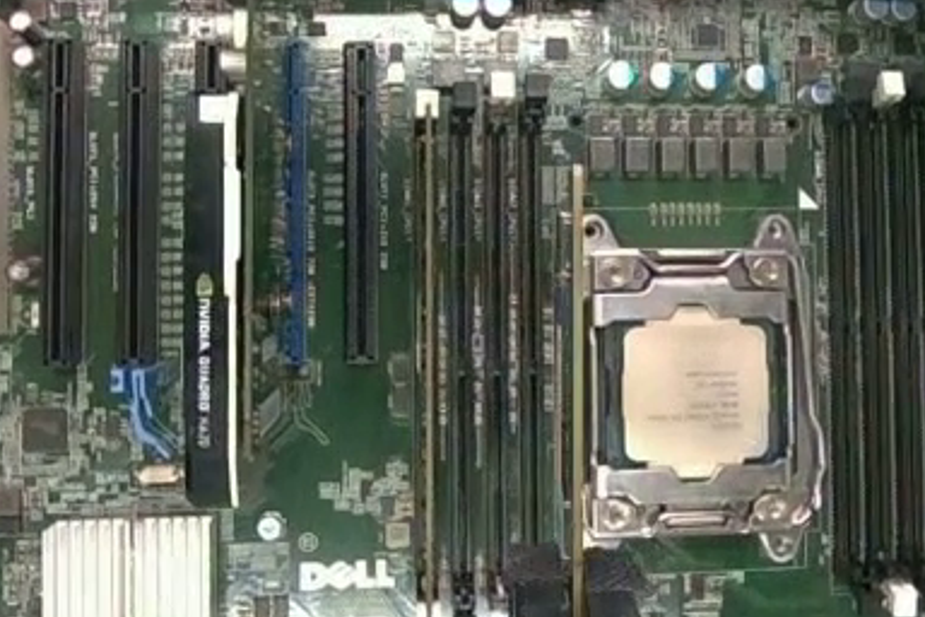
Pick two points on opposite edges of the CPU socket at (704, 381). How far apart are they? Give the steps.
True size ≈ 8.2 cm
Edge pixels: (703, 250), (706, 532)
Apparent size = √((706 − 703)² + (532 − 250)²) = 282 px
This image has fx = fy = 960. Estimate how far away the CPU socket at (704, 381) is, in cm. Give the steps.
Depth = focal length × true size / apparent size = 960 × 8.2 / 282 = 27.9 cm
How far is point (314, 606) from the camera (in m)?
0.27
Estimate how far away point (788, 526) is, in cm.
28.0
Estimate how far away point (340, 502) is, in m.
0.27
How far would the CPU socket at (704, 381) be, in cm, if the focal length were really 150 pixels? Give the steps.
Depth = focal length × true size / apparent size = 150 × 8.2 / 282 = 4.4 cm
